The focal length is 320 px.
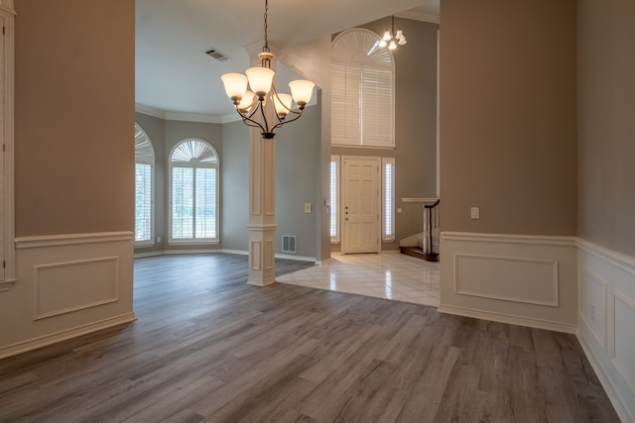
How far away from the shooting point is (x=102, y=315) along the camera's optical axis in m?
3.11

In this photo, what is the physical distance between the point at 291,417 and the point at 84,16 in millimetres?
3727

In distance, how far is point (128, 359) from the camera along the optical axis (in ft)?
8.14

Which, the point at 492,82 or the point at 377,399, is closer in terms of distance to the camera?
the point at 377,399

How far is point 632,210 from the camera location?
1.79m

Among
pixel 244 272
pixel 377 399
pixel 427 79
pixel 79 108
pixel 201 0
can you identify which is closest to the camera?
pixel 377 399

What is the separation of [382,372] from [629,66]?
2450mm

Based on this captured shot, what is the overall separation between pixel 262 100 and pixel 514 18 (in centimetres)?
273

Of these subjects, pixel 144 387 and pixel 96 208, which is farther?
pixel 96 208

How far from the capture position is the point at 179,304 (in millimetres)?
3877

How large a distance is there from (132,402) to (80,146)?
227cm

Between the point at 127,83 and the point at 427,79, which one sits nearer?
the point at 127,83

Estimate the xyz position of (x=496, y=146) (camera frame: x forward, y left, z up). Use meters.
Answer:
(3.32, -1.88, 0.69)

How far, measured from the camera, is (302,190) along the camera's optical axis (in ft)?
23.1

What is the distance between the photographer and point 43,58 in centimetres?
265

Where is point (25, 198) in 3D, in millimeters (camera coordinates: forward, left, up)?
(2574, 2373, 105)

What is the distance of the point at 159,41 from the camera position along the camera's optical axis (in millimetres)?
4664

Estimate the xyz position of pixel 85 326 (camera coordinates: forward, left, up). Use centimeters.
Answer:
(299, 218, -108)

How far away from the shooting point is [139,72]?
5.79m

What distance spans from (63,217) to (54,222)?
0.08m

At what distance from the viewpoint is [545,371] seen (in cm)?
233

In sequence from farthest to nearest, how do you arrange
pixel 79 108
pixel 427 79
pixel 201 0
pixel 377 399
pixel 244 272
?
1. pixel 427 79
2. pixel 244 272
3. pixel 201 0
4. pixel 79 108
5. pixel 377 399

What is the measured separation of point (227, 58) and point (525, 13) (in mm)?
4189
